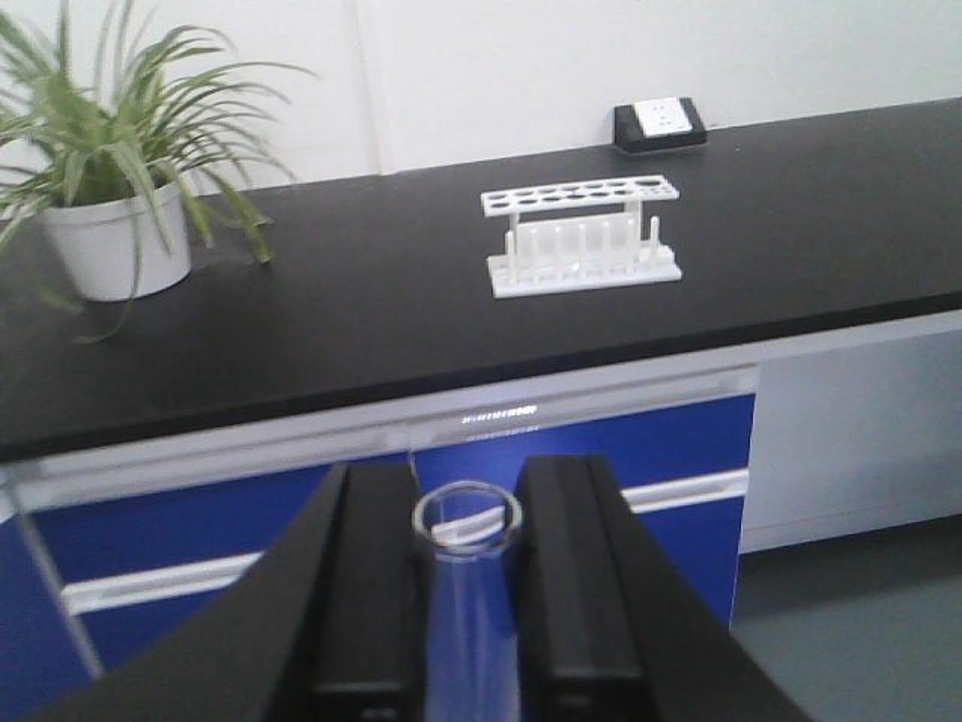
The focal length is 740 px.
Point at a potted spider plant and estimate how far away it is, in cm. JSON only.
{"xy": [128, 143], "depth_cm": 80.6}
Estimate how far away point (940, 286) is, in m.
0.79
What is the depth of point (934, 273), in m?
0.82
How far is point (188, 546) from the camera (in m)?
0.80
